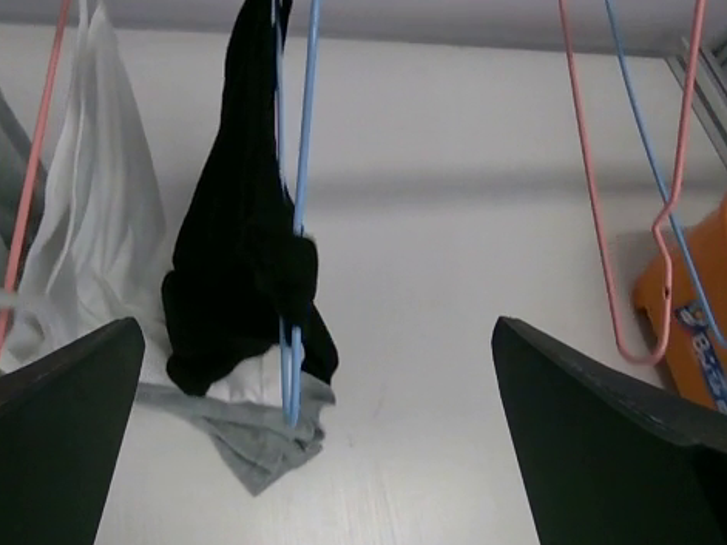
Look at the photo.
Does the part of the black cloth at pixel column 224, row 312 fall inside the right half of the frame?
no
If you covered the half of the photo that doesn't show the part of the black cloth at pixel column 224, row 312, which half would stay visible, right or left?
left
